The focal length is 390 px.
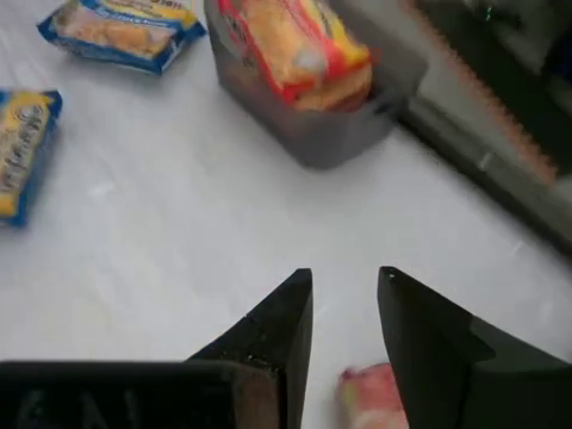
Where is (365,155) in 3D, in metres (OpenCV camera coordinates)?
(0.081, -0.060, 0.389)

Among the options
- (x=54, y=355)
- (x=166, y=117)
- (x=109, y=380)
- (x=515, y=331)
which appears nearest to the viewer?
(x=109, y=380)

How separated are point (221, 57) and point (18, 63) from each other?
21.1cm

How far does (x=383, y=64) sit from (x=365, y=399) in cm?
31.0

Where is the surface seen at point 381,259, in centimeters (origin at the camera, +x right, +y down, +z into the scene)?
(8.2, 3.8, 32.5)

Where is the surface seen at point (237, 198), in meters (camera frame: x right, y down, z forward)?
(-0.042, -0.014, 0.346)

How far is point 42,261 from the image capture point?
11.71 inches

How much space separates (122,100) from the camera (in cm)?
39.9

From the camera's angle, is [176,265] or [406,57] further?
[406,57]

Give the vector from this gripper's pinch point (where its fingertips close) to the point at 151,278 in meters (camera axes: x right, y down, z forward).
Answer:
(-0.118, 0.029, 0.190)

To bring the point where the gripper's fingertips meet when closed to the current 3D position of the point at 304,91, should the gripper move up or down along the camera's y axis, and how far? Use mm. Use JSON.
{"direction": "up", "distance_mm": 132}

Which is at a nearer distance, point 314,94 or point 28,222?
point 28,222

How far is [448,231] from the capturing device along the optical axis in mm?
347

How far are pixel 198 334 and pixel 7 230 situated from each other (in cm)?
17.3

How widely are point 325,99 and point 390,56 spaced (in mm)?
79

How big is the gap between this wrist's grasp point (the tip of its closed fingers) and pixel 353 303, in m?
0.202

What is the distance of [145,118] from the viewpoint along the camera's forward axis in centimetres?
38.8

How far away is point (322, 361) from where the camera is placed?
0.900 ft

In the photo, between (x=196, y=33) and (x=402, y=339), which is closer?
(x=402, y=339)

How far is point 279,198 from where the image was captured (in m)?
0.350

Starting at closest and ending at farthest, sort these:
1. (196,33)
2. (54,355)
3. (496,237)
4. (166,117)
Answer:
(54,355), (496,237), (166,117), (196,33)

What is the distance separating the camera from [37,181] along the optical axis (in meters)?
0.324

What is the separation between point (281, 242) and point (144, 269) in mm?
109

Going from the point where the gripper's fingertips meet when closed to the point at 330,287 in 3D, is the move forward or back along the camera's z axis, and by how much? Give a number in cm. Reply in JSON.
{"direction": "forward", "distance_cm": 19.8}

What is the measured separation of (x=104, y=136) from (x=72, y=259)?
0.128m

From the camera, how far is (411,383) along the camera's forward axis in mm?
79

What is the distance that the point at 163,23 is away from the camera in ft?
1.395
